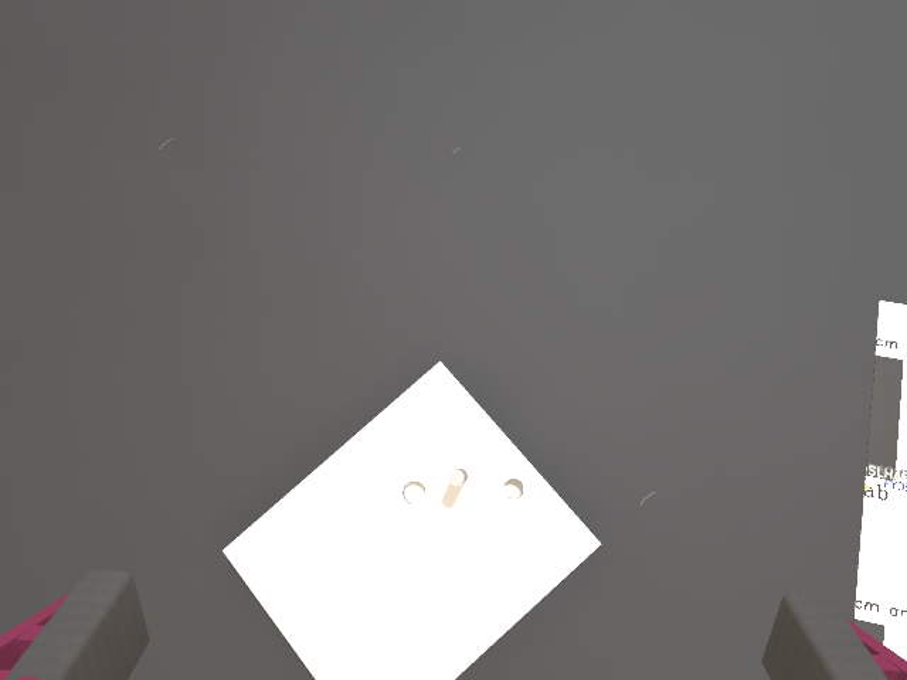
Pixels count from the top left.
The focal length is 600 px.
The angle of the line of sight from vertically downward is 12 deg.
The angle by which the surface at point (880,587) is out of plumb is 90 deg.
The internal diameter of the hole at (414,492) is 1 centimeter.
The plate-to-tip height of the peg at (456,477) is 2 centimeters.
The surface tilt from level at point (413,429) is 0 deg.
